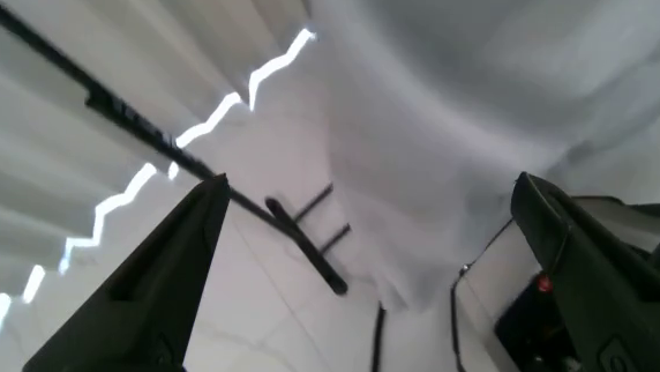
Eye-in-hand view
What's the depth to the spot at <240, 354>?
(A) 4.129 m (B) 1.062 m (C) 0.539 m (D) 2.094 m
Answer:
(B)
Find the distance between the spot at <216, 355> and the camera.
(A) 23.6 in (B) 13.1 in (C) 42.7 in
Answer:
(C)
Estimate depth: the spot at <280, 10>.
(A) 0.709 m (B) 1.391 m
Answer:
(B)
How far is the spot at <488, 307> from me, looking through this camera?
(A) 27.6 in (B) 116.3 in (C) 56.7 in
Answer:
(A)
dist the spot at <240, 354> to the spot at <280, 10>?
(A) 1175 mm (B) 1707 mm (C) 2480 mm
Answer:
(A)
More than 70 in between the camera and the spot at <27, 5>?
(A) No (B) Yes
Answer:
(A)
